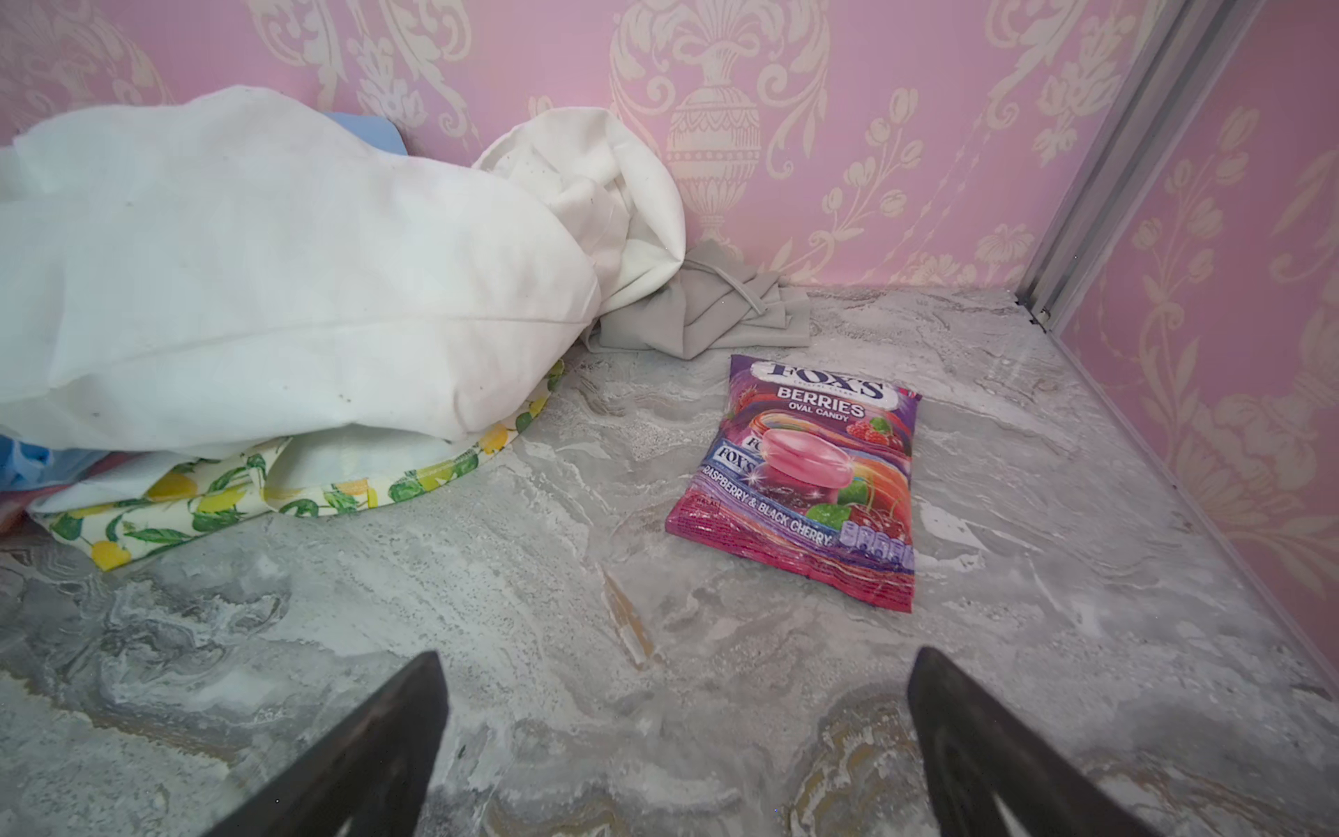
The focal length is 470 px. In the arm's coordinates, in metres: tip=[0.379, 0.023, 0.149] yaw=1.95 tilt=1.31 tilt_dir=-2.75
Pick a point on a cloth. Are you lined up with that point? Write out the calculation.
Cloth: pixel (300, 280)
Going straight down, the gripper lands at: (679, 821)
Error right in the image: about -0.159 m
Error up in the image: about 0.152 m
Image right, in the arm's axes = (cos(yaw), sin(yaw)) = (cos(1.95), sin(1.95)) = (-0.370, 0.929)
Image up, in the arm's axes = (-sin(yaw), cos(yaw)) = (-0.929, -0.370)
Move = error right * image right + error up * image up = -0.159 * (-0.370, 0.929) + 0.152 * (-0.929, -0.370) = (-0.082, -0.204) m
New position = tip + move = (0.379, 0.023) + (-0.082, -0.204) = (0.297, -0.181) m
Length of the move = sqrt((-0.082)^2 + (-0.204)^2) = 0.220 m
Lined up (within 0.02 m)? 0.220 >= 0.02, so no
